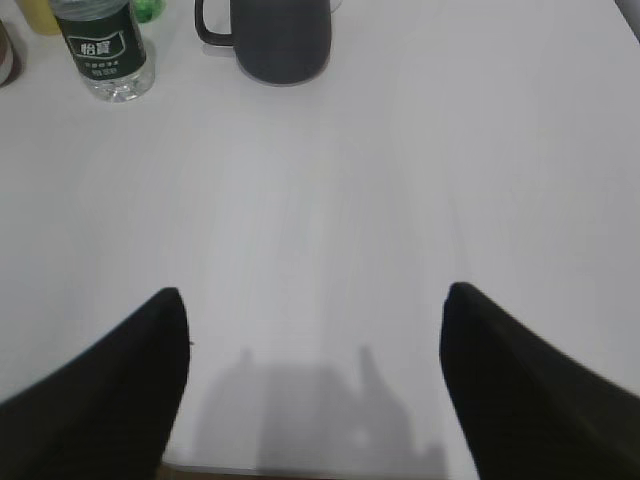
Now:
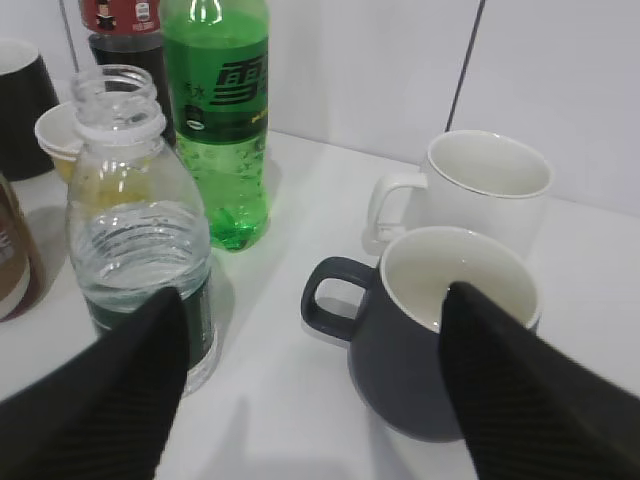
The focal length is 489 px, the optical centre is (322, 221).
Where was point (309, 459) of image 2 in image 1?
[223, 107]
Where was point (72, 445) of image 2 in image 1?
on the gripper
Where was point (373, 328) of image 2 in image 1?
[238, 17]
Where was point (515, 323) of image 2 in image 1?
on the gripper
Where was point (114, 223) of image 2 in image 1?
out of view
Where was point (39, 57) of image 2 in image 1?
out of view
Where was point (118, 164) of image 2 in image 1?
out of view
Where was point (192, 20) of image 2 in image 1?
out of view
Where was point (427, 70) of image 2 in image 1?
out of view
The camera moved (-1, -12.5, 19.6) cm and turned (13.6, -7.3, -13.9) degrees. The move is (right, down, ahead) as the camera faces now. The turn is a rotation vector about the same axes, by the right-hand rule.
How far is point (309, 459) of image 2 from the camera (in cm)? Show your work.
In image 1: (223, 107)
Lens distortion: small
With the camera's turn undone = (223, 107) rotated by (-13.6, 7.3, 13.9) degrees = (303, 213)
Shift in y = 213 - 459 = -246 px
Pixels from centre = 213 - 221 = -8 px
Depth = (focal length · move down - pixels from centre · move ahead) / shift = (489 · (-12.5) - (-8) · 19.6) / (-246) = (-6112.5 - (-156.8)) / (-246) = -5955.7 / (-246) = 24.2 cm
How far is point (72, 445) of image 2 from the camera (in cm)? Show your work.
In image 1: it moves with the camera, so can't triangulate
Depth by eye ≈ 6.8 cm
